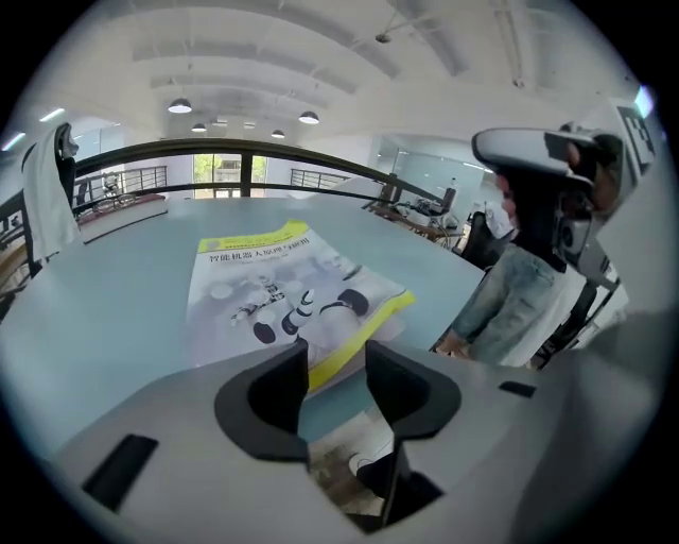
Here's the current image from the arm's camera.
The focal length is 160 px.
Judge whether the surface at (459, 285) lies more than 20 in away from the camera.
nope

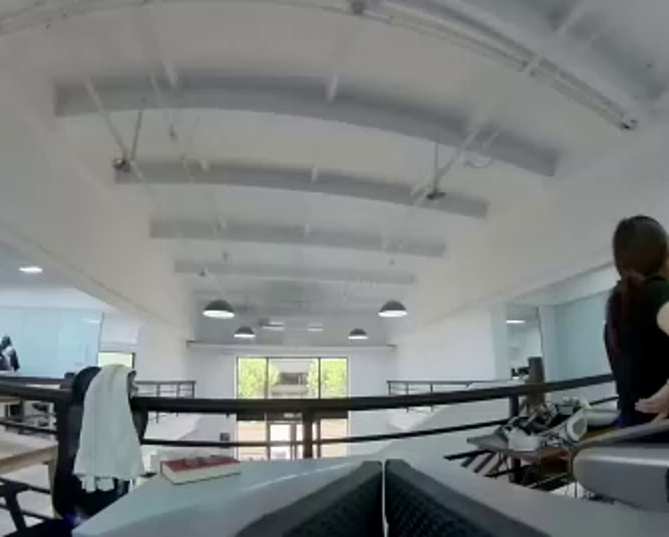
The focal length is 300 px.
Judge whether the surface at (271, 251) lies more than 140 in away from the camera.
yep

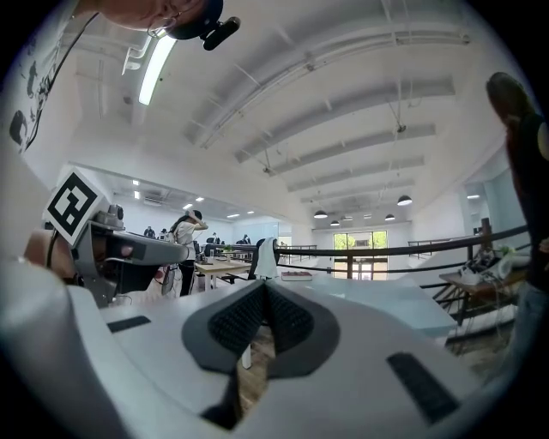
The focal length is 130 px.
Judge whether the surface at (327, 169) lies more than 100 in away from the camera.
yep

